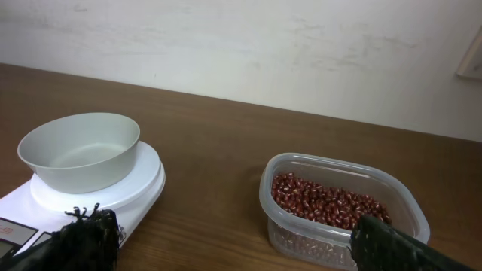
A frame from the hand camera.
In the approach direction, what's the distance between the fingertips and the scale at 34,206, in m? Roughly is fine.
About 0.13 m.
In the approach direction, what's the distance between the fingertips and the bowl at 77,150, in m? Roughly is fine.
About 0.21 m.
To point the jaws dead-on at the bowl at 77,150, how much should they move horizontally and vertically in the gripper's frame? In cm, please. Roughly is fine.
Left 22 cm / down 8 cm.
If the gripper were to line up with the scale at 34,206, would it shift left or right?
Left.
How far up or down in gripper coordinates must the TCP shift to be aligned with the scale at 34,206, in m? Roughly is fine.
Down 0.11 m.
